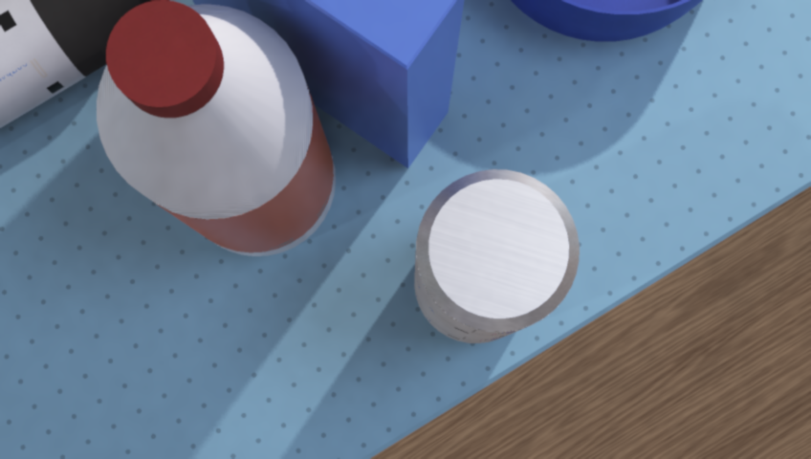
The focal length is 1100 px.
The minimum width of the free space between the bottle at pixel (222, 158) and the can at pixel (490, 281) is 4.6 centimeters.
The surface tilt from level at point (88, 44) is 56°.
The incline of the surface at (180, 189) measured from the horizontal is 61°.
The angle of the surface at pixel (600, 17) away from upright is 1°.
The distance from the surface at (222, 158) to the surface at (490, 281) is 9.3 centimeters.
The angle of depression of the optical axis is 82°.
